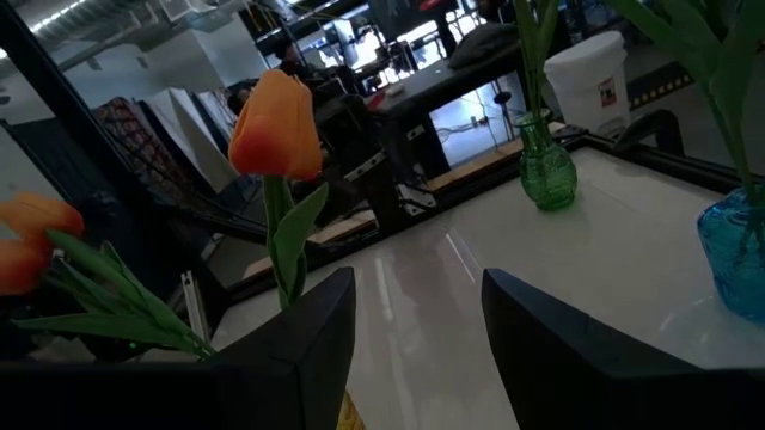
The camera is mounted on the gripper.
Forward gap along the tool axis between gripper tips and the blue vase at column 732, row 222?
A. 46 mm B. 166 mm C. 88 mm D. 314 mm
B.
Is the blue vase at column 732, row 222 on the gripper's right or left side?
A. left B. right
B.
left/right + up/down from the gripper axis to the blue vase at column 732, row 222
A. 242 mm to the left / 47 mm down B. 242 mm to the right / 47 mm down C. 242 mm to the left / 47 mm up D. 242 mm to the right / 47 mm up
B.
